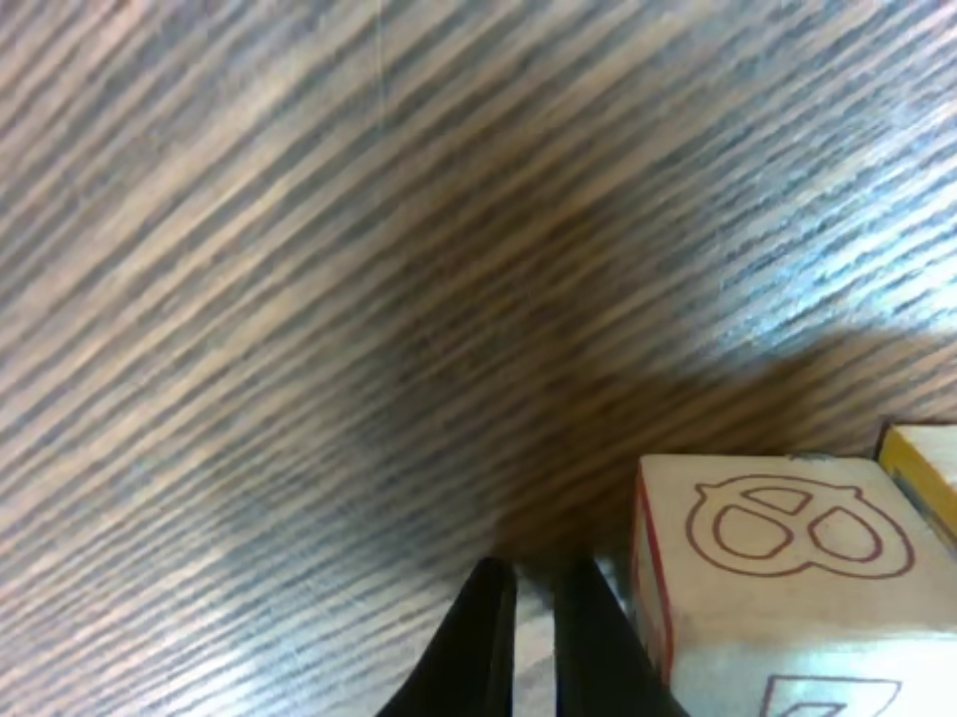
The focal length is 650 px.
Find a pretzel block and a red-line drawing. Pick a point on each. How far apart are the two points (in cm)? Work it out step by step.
Pretzel block: at (812, 610), depth ≈ 6.1 cm
Red-line drawing: at (794, 500), depth ≈ 7.5 cm
Gap across the image ≈ 0.8 cm
Depth gap = 7.5 − 6.1 = 1.4 cm
Total distance = √(gap across the image² + depth gap²) = √(0.8² + 1.4²) = 1.6 cm
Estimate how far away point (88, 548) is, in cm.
10.1
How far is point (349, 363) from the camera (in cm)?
8.4
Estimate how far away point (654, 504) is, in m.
0.076
